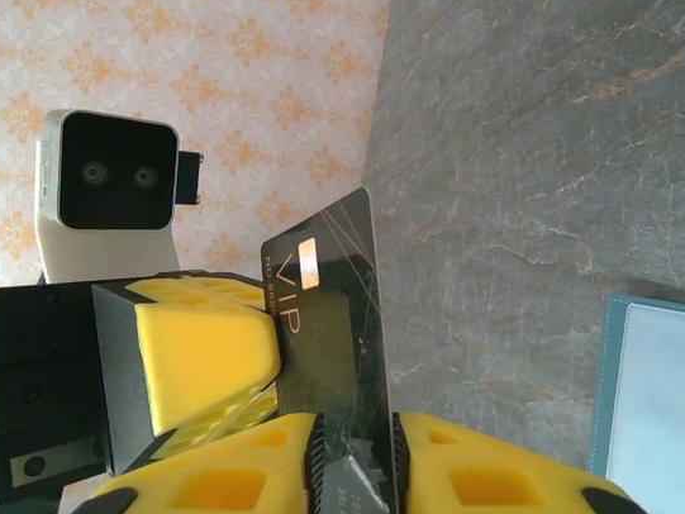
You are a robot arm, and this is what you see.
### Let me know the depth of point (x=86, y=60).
around 59.1 centimeters

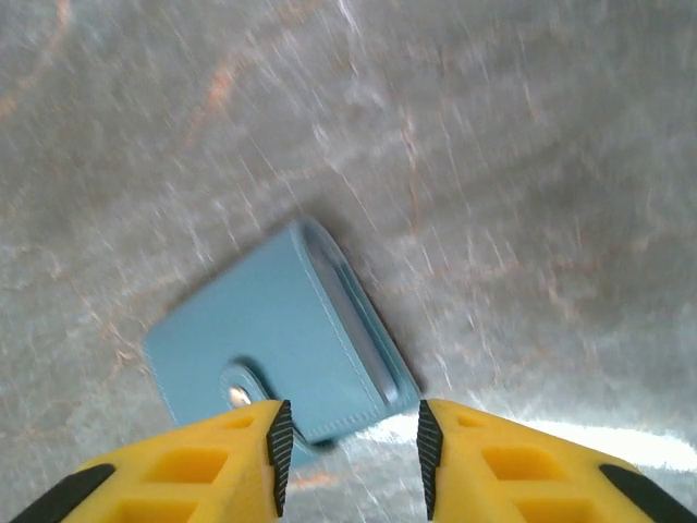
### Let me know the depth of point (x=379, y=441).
around 16.3 centimeters

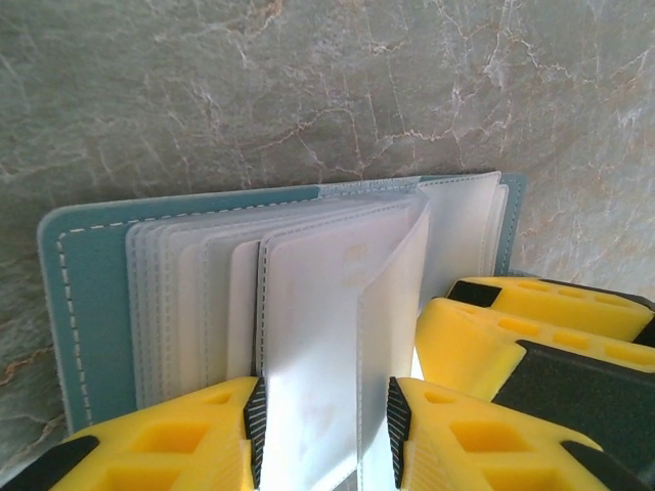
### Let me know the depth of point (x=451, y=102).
around 12.7 centimeters

